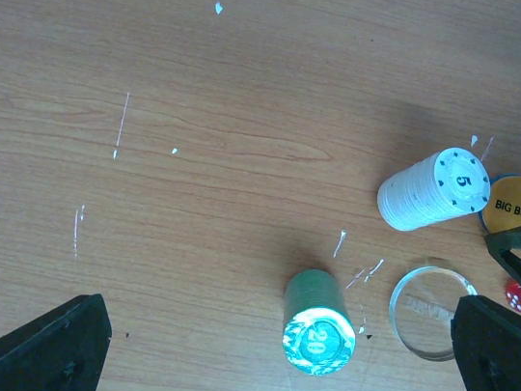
the red die left or right of hand = right
the red die along-axis offset from the fingertips = 12.3cm
